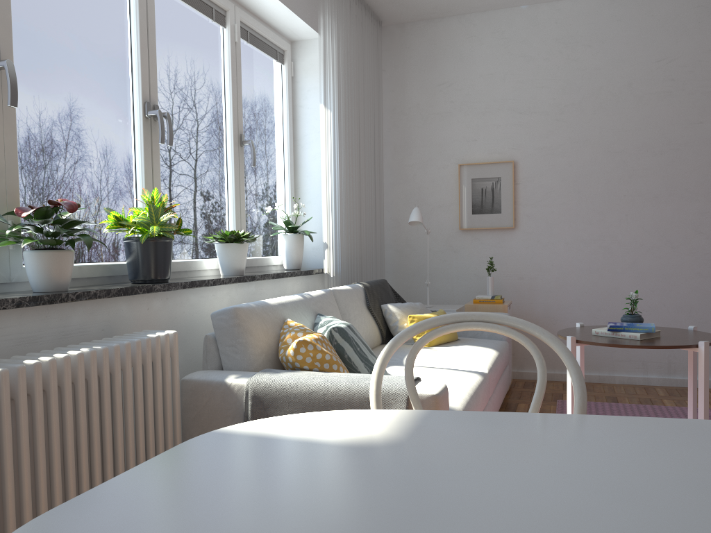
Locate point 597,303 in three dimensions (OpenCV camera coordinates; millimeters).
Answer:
(1840, 201, 4682)

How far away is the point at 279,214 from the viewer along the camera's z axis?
3.99 m

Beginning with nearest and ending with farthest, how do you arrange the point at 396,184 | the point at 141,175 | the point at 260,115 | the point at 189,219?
the point at 141,175 → the point at 189,219 → the point at 260,115 → the point at 396,184

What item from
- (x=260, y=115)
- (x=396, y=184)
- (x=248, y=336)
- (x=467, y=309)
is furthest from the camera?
(x=396, y=184)

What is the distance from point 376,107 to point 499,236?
141 cm

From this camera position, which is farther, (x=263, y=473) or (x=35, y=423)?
(x=35, y=423)

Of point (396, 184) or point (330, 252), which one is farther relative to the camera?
point (396, 184)

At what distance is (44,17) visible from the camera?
2208mm

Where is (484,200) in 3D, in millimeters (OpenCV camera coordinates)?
(1021, -606, 4881)

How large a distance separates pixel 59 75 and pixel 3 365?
122 cm

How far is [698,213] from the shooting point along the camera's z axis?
443cm

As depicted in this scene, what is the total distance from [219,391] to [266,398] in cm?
20

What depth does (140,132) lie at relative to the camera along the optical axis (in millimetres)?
2659

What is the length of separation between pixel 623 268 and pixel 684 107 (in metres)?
1.23

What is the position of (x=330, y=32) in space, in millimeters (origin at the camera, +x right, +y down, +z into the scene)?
(-161, -1553, 3902)

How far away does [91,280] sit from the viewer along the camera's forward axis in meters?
2.38

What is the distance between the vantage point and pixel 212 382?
2.21m

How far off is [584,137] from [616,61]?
587mm

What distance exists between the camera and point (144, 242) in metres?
2.39

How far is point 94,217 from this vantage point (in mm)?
2440

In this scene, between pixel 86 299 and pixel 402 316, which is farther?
pixel 402 316

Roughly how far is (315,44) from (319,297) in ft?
6.19

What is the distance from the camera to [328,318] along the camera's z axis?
2823mm
